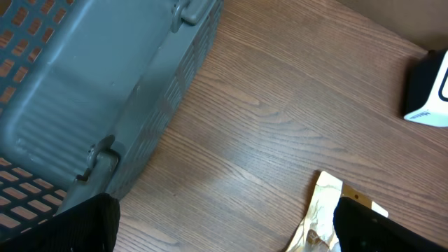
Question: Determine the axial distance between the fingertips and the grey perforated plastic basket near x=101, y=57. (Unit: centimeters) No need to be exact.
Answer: Around 33 centimeters forward.

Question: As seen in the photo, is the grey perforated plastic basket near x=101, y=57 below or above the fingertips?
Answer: The grey perforated plastic basket near x=101, y=57 appears above the fingertips in the photo.

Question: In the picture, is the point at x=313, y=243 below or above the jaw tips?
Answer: In the picture, the point at x=313, y=243 is below the jaw tips.

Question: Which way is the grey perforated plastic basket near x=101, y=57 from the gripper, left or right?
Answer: Left for the grey perforated plastic basket near x=101, y=57.

